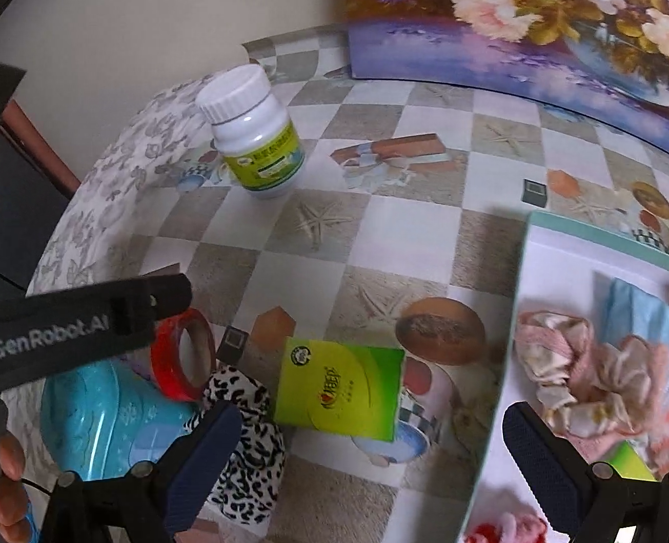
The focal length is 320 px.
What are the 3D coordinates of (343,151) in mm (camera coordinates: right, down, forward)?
(6, -105, 262)

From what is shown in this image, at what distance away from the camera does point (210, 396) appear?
16.0 cm

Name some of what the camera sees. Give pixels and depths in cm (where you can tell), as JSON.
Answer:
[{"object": "pink scrunchie", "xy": [569, 374], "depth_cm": 11.8}, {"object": "green-rimmed tray", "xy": [512, 338], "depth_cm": 12.9}, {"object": "flower painting", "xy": [569, 36]}, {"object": "leopard-print scrunchie", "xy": [248, 441]}, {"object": "green tissue pack", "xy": [338, 384], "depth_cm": 14.7}, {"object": "blue face mask", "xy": [641, 308]}]

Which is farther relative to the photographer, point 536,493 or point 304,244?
point 304,244

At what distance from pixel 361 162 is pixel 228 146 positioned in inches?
4.25

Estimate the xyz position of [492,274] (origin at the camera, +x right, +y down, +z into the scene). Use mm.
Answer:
(98, 0, 179)

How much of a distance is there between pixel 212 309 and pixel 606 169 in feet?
1.155

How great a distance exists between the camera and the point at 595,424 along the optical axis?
92 millimetres

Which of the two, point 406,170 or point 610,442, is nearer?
point 610,442

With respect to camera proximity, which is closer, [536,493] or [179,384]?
[536,493]

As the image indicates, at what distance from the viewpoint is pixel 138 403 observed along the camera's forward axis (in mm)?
131

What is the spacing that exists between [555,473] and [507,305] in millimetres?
127

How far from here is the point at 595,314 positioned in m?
0.145

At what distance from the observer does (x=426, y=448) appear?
143mm

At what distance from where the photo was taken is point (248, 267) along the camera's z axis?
22.7cm

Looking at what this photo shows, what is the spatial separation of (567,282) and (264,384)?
0.203 meters

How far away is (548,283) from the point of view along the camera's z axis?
0.163 metres

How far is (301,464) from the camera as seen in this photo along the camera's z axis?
15.5cm
